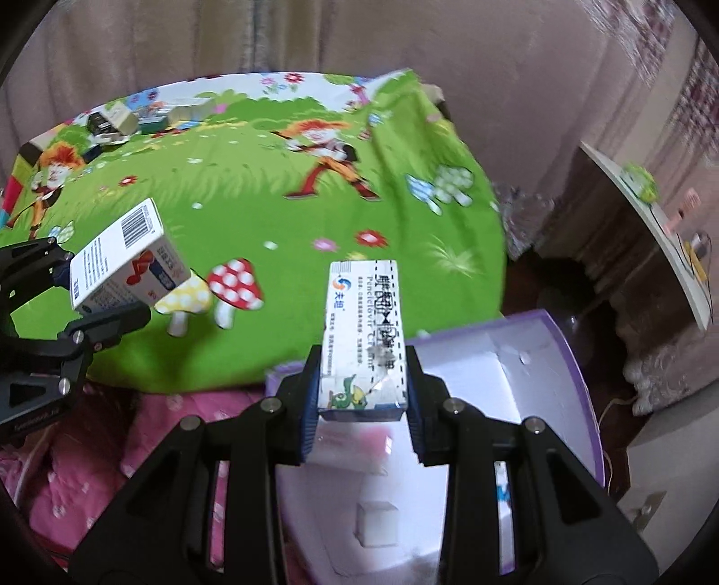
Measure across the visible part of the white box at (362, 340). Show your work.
Actual size: about 3.2 cm
Edges: (323, 340), (403, 340)
Apparent size = 403 - 323 = 80 px
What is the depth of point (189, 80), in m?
0.429
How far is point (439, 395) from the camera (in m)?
0.085
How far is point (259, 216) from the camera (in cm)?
29.1
